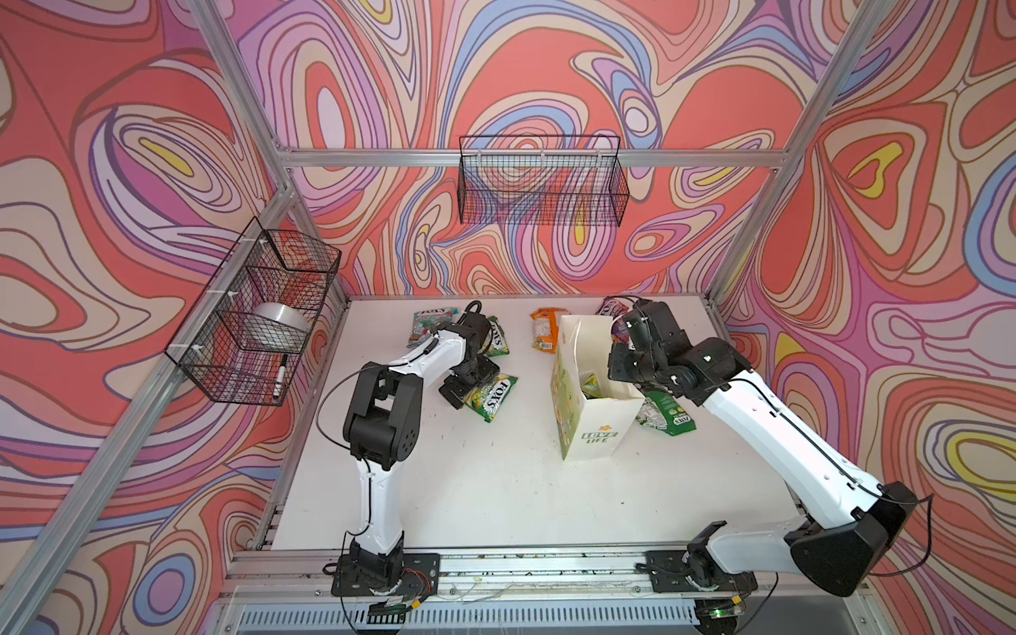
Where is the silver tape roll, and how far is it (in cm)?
(277, 318), 75.4 cm
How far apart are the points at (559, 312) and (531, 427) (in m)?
0.369
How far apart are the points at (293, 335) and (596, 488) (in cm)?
70.0
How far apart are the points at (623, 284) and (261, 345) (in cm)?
101.0
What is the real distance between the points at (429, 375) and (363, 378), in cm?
10.7
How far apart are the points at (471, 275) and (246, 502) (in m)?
0.798
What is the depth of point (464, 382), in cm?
86.7
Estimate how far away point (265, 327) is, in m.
0.713
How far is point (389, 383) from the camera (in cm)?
58.2
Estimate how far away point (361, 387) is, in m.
0.557
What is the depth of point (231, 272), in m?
0.750
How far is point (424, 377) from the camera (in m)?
0.591
